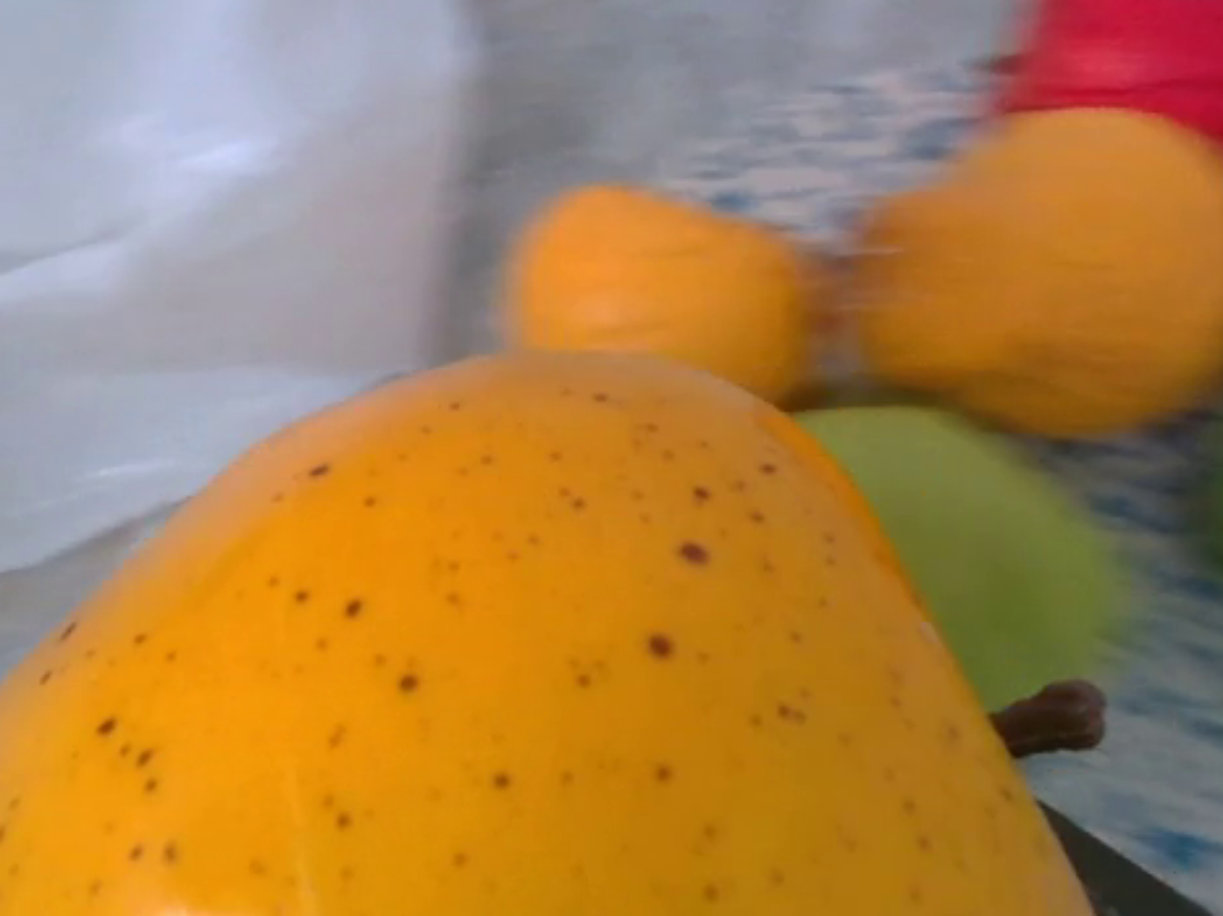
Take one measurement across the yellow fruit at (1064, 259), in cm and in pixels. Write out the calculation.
Real span ≈ 6.2 cm
Opposite edges: (1064, 111), (1064, 434)
Span in the image = 434 - 111 = 323 px
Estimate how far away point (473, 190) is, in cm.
29.6
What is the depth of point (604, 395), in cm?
7.9
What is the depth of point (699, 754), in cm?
5.7
